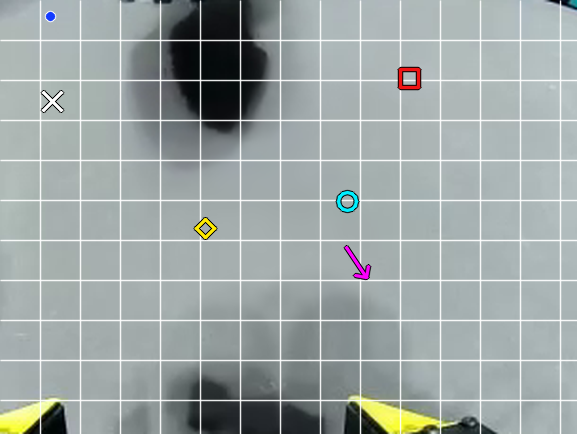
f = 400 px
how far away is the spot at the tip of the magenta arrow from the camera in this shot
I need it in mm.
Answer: 251
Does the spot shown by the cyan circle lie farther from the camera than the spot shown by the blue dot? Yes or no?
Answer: No.
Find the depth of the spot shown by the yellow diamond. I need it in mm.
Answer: 260
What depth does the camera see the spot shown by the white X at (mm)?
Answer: 302
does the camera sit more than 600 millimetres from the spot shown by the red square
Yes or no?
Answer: No.
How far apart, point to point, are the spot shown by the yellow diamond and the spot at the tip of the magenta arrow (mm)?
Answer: 109
